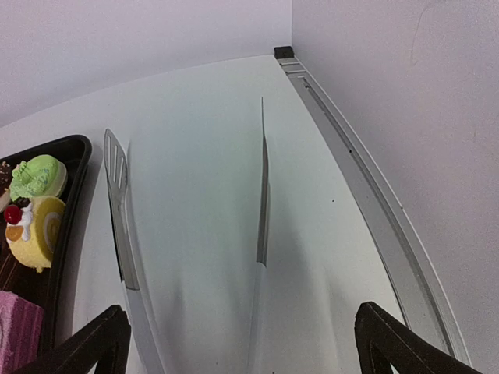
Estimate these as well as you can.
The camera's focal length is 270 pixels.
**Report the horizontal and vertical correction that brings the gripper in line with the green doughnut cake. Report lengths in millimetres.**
187 millimeters to the left; 9 millimeters up

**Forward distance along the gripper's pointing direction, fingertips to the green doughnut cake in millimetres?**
~123 millimeters

